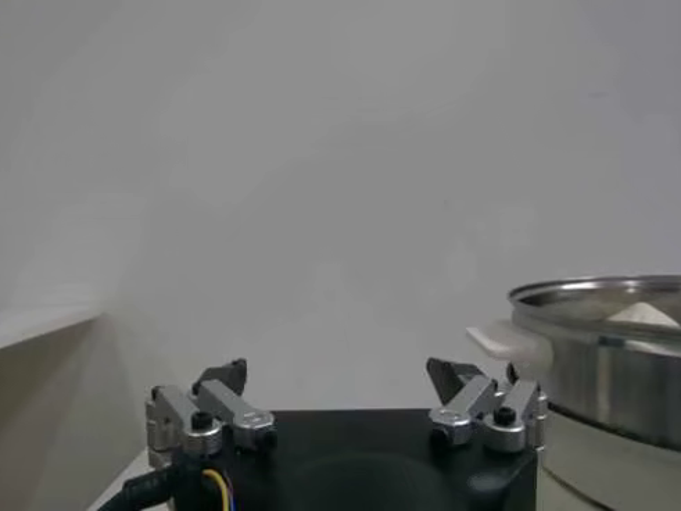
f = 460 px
### The surface at (x=86, y=236): less than 300mm from camera?
no

### Looking from the camera, how much further away is the surface at (x=321, y=232) than the surface at (x=556, y=386)? Reply in plain English.
The extra depth of the surface at (x=321, y=232) over the surface at (x=556, y=386) is 345mm.

### How much distance separates the camera from the surface at (x=228, y=192)? Reply in plain English.
The surface at (x=228, y=192) has a depth from the camera of 672mm.

### Depth of the surface at (x=232, y=247) from the viewer? Reply in plain English.
Relative to the camera, the surface at (x=232, y=247) sits at a depth of 675mm.

### What is the distance between the camera and the surface at (x=194, y=125)? Reply in plain English.
Along the camera's viewing axis, the surface at (x=194, y=125) is 669mm out.

### what is distance of the surface at (x=119, y=368) to the camera
Reply in plain English.
The depth of the surface at (x=119, y=368) is 683mm.

